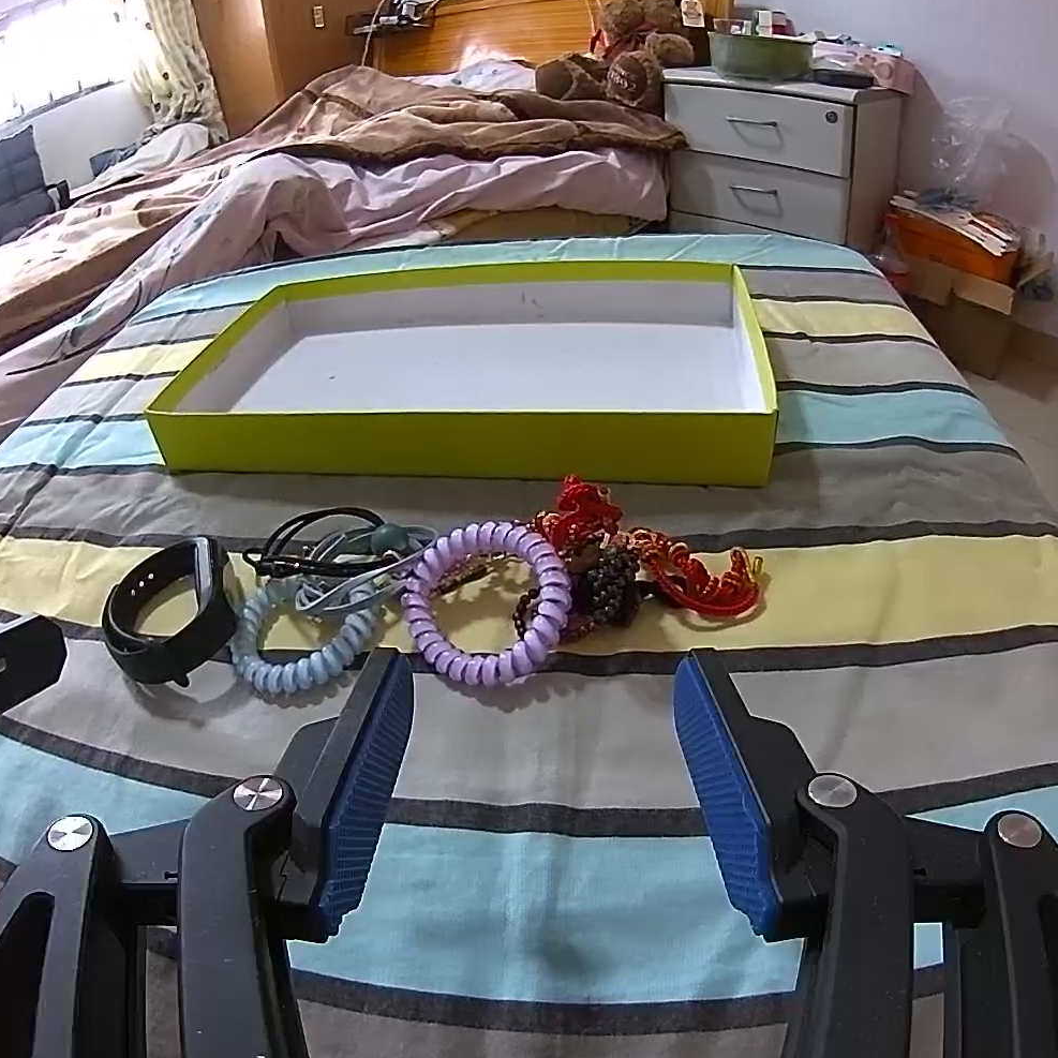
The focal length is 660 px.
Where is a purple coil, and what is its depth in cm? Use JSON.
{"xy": [492, 538], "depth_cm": 20.7}
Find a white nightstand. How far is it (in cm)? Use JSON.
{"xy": [790, 155], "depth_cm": 104.6}
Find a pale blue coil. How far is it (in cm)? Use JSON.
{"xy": [314, 669], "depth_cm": 19.1}
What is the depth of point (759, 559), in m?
0.21
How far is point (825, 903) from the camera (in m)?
0.06
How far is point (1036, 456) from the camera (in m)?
1.02
